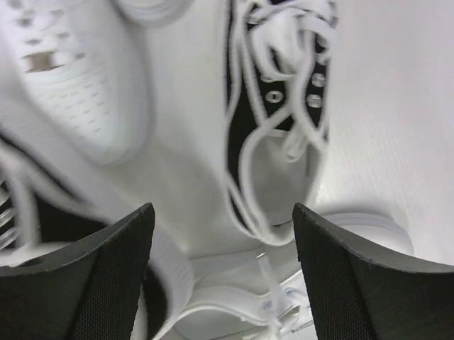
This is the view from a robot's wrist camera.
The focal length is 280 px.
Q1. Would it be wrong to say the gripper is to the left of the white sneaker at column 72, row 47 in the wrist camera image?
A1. yes

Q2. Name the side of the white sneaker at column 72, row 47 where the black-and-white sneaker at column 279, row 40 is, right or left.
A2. right

